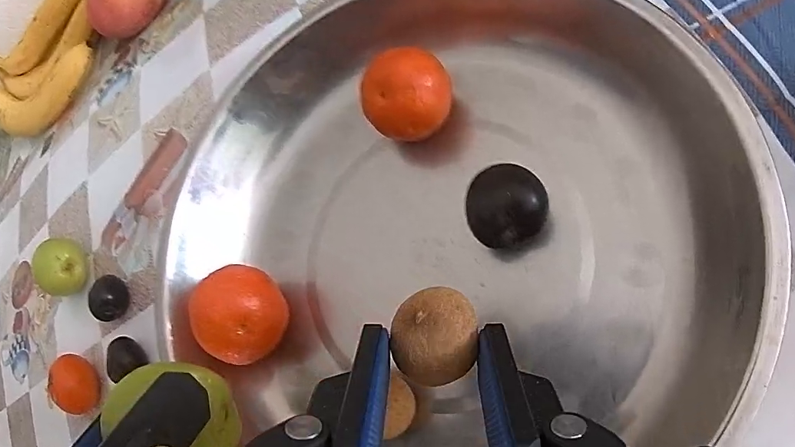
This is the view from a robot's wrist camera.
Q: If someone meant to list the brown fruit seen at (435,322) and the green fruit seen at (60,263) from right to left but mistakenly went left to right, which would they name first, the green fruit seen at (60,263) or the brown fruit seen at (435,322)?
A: the green fruit
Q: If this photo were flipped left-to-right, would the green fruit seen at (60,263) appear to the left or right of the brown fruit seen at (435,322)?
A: right
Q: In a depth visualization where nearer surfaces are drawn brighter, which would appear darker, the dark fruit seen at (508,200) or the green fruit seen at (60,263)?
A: the green fruit
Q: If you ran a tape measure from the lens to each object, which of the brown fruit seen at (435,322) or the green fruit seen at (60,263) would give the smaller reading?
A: the brown fruit
